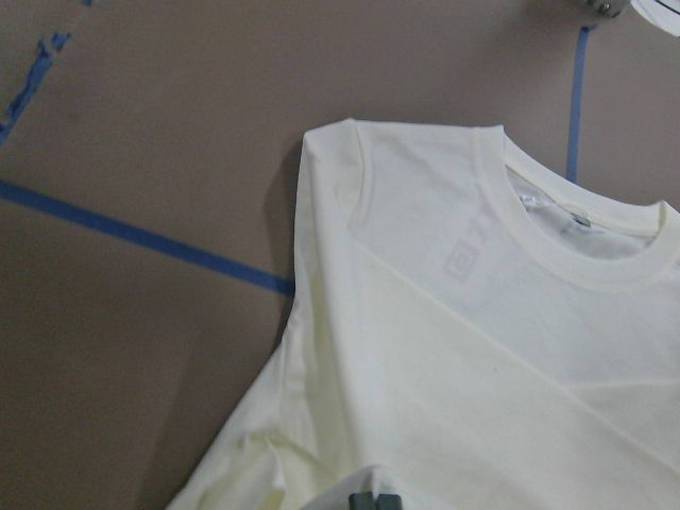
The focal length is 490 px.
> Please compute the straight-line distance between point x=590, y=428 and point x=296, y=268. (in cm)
23.0
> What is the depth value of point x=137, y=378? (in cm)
27.6
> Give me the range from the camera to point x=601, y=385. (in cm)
35.4
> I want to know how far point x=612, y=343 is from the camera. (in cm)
36.9
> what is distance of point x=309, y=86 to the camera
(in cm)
37.4
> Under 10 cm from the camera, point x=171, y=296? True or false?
False.
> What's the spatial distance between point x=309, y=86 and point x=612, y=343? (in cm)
29.8
